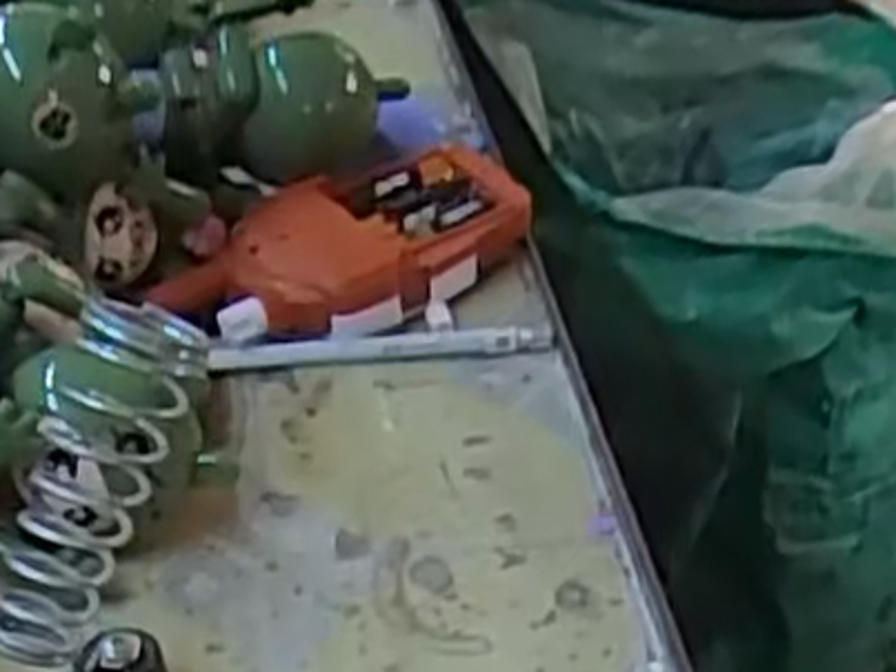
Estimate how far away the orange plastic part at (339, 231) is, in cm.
53.7
